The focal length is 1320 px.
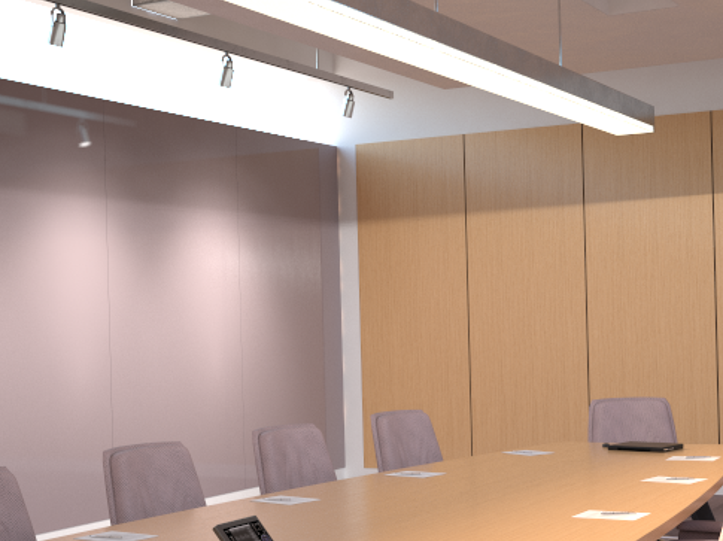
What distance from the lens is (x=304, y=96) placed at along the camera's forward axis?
1226cm

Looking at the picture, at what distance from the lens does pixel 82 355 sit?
29.8ft

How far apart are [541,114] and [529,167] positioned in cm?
46

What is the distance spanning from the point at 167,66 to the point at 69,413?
10.00 feet

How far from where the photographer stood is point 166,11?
9.89 metres

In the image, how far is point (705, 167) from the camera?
10343 millimetres

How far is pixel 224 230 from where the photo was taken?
34.6 feet

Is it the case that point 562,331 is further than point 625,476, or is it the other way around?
point 562,331

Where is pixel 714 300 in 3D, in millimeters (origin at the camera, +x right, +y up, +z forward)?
(2791, -233, 10281)

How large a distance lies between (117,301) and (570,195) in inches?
152

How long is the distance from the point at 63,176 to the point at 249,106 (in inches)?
110

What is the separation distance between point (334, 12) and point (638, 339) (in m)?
6.99

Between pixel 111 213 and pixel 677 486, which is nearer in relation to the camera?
pixel 677 486

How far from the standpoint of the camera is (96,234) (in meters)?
9.26

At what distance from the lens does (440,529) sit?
432 centimetres

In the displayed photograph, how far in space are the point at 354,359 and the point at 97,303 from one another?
327 cm

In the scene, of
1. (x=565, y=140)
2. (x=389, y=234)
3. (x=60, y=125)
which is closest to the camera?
(x=60, y=125)

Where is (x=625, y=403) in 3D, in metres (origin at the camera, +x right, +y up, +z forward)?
(1.55, -0.78, 7.67)

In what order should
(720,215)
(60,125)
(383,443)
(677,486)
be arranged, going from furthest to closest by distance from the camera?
(720,215) > (60,125) > (383,443) > (677,486)

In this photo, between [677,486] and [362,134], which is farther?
[362,134]

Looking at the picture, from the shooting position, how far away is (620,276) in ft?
35.0

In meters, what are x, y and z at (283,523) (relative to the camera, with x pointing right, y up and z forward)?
(-0.27, -0.88, 4.58)

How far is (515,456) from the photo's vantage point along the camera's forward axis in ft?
21.4
